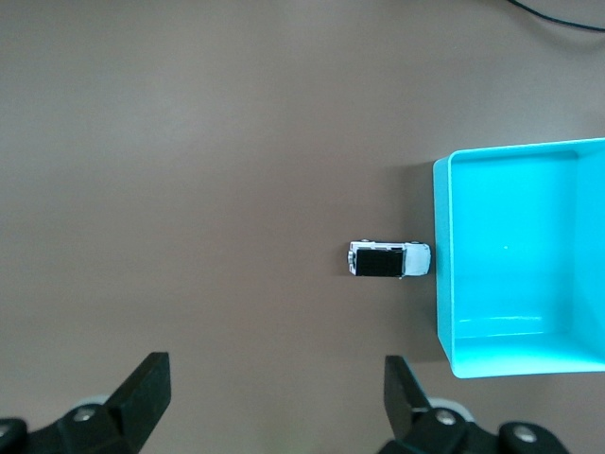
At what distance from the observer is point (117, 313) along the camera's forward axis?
628 mm

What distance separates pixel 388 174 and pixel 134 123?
16.14 inches

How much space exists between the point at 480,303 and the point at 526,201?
0.584 ft

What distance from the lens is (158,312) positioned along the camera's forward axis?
0.625 m

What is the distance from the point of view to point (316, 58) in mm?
550

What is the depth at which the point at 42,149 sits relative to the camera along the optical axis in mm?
589

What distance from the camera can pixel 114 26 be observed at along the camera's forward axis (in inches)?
21.82

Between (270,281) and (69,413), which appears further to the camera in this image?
(270,281)

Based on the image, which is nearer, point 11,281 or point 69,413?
point 69,413

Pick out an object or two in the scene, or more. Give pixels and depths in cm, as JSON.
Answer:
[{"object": "turquoise bin", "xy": [441, 274], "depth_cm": 54.6}, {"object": "white jeep toy", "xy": [389, 260], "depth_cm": 55.2}]

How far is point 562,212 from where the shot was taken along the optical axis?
572mm

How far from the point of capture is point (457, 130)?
21.98 inches

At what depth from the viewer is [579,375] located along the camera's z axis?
611 mm

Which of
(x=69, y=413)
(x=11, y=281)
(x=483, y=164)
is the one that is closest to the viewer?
(x=69, y=413)

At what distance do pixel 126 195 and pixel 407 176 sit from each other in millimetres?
455

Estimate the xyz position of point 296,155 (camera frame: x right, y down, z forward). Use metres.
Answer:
(-0.013, -0.114, 0.575)

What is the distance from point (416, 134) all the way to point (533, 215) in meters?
0.227

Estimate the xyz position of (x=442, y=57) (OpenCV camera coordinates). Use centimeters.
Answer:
(20.6, -25.6, 54.2)
